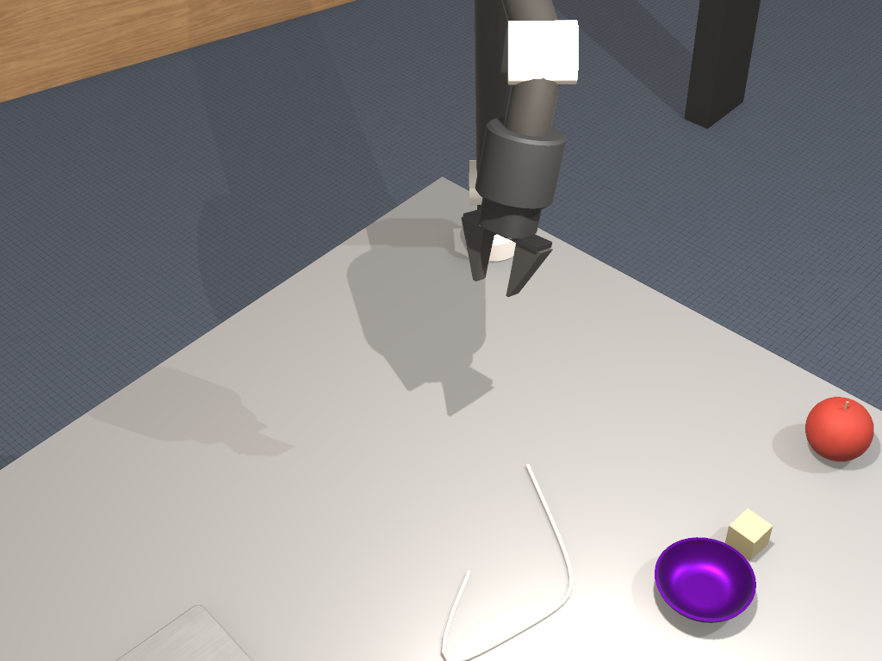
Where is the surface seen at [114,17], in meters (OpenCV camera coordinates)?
(-0.868, -0.834, 3.206)

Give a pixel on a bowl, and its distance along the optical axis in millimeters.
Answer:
(704, 579), 1182 millimeters

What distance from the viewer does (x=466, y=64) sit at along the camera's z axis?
3.265 meters

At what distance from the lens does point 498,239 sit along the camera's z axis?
152.2 cm

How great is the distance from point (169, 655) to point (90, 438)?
1.034 ft

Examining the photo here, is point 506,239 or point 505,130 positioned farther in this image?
point 506,239

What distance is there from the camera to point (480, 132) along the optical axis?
1395 mm

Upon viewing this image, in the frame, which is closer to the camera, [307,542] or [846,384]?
[307,542]

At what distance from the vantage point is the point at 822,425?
4.129 ft

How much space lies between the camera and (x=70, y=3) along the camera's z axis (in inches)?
122.88

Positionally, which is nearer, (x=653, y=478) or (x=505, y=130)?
(x=505, y=130)

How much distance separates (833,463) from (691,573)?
22.3 cm

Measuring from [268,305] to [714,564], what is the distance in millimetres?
630

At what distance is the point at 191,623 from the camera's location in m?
1.152

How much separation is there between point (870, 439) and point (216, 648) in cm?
69.7

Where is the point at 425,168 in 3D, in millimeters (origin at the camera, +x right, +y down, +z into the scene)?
(-37, -395, 2927)

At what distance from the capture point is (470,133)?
3.028 m

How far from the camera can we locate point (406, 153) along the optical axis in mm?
2974
